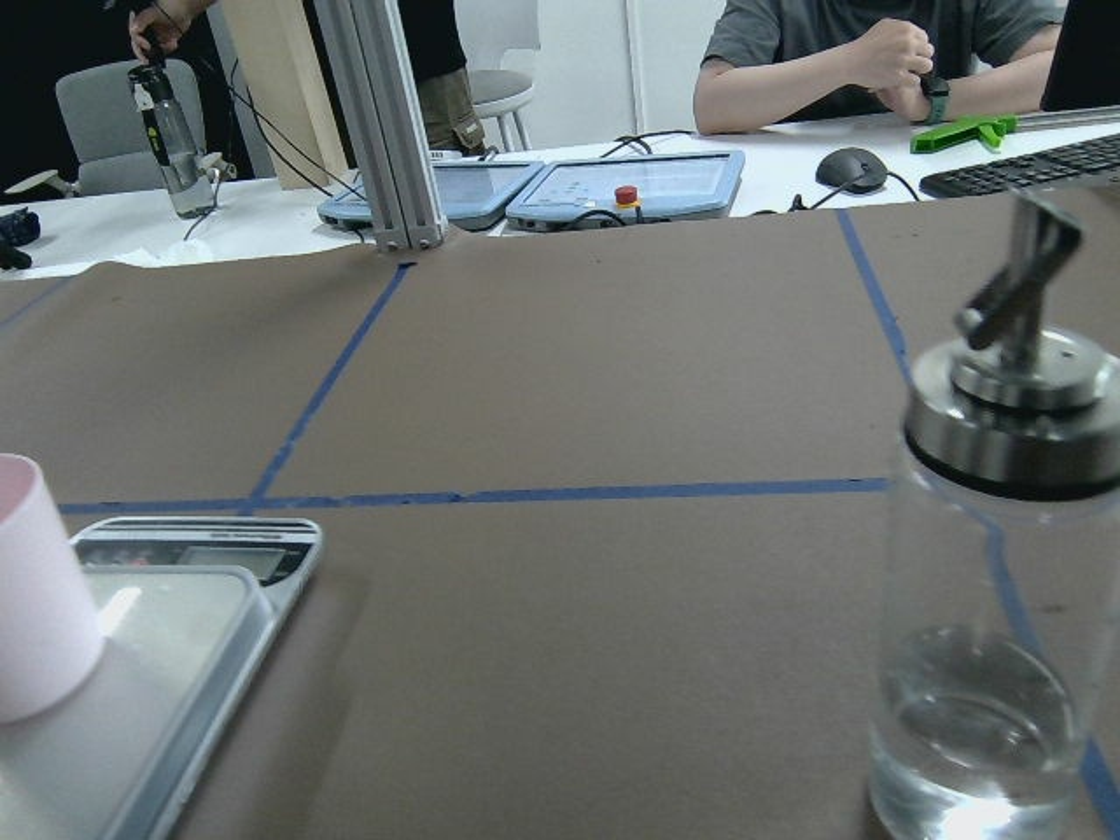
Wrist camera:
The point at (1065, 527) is 13.3cm above the table.
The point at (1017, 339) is 17.4cm above the table.
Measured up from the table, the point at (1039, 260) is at 19.5cm.
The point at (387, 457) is 0.0cm above the table.
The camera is 27.8cm above the table.
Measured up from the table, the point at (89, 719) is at 3.6cm.
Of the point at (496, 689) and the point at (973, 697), the point at (496, 689) is lower.
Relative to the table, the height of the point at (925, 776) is 3.3cm.
